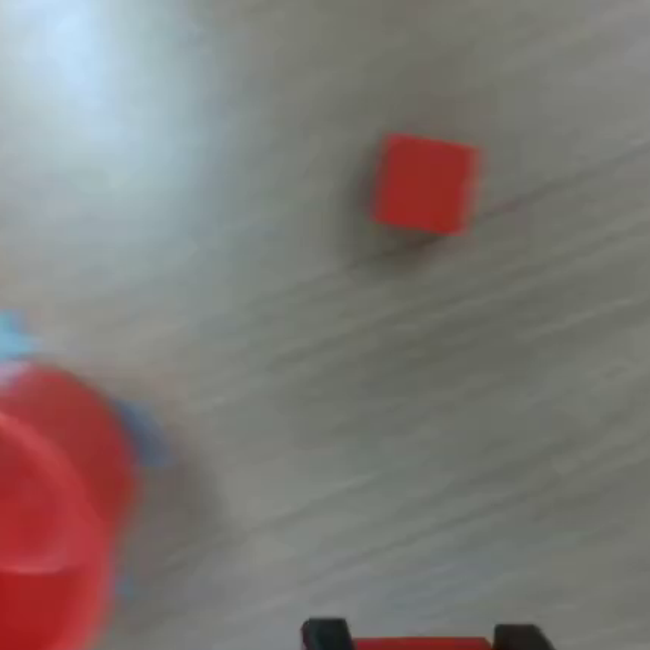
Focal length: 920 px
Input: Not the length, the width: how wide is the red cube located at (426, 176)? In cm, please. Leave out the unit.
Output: 2.6
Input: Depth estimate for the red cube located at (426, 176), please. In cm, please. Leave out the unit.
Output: 26.5
